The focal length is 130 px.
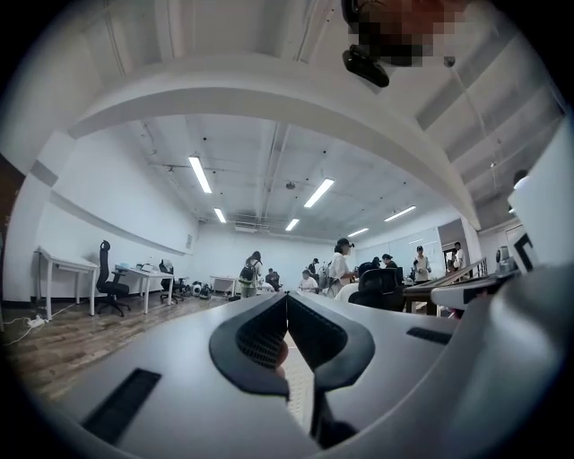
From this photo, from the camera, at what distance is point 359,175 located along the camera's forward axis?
3.363 metres

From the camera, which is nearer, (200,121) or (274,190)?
(200,121)

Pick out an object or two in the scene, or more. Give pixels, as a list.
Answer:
- white wall (117,220)

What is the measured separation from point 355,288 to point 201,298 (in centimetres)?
469.8

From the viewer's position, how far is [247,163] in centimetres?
302.2

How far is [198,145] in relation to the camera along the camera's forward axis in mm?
2337

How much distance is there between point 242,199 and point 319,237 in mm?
3954

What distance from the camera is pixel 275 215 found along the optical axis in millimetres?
5954

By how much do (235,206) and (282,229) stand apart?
231.0cm

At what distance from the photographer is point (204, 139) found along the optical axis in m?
2.288

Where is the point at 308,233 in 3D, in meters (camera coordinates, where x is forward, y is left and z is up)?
(6.421, -1.104, -0.327)

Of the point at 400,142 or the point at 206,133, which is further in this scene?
the point at 206,133

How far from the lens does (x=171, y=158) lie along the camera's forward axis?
8.076ft

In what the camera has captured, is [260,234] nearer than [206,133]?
No

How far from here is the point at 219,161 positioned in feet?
9.516

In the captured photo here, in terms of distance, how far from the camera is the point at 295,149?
2.756 metres

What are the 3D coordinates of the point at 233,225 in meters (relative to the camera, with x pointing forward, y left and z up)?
(5.841, 2.329, 0.056)

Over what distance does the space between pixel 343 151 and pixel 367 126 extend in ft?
7.284
